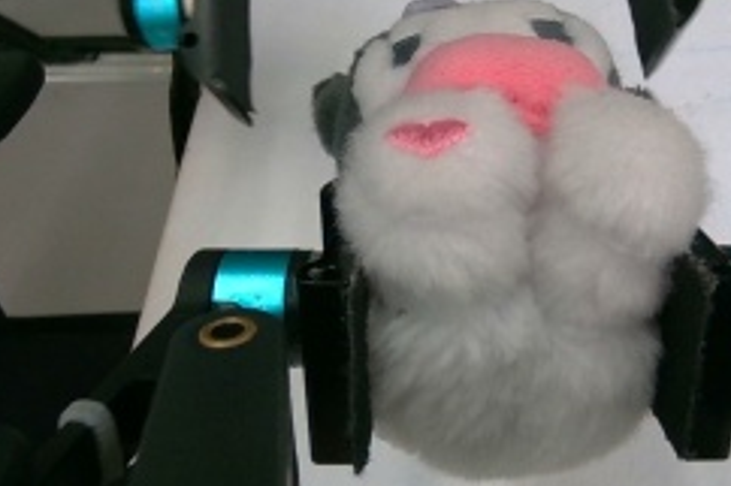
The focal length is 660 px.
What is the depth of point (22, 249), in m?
1.248
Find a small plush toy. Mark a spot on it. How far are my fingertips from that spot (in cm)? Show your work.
Where the fingertips would meet: pixel (480, 233), depth ≈ 11.2 cm
Small plush toy: pixel (521, 185), depth ≈ 7.4 cm
Ahead = object depth − fingertip depth = 7.4 − 11.2 = -3.8 cm
Right of the fingertips ≈ 0.2 cm
Down from the fingertips ≈ -0.8 cm
Distance = √(ahead² + right² + down²) = √((-3.8)² + 0.2² + (-0.8)²) = 3.9 cm
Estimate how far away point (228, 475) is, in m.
0.051
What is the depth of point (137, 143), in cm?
143.3
